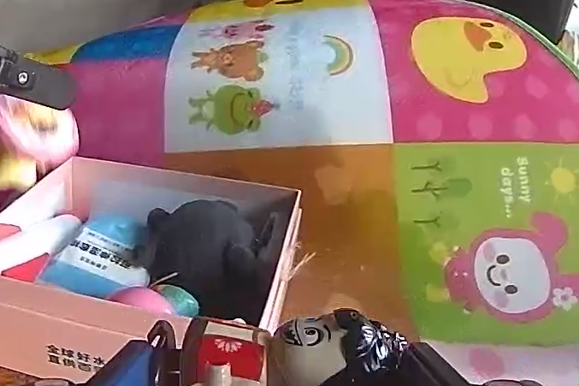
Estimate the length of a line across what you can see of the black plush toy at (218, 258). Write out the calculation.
True span: about 8.6 cm
Opposite edges: (145, 251), (273, 265)
Span in the image = sqrt((273 - 145)^2 + (265 - 251)^2) = 129 px
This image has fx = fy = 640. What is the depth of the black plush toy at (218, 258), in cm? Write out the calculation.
Distance = focal length * true span / span in the image = 640 * 8.6 / 129 = 42.7 cm
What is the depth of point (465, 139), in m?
0.54
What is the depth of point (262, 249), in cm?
44.0
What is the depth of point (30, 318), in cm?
34.5
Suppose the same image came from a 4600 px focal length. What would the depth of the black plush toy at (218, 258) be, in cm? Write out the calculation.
Distance = focal length * true span / span in the image = 4600 * 8.6 / 129 = 306.7 cm
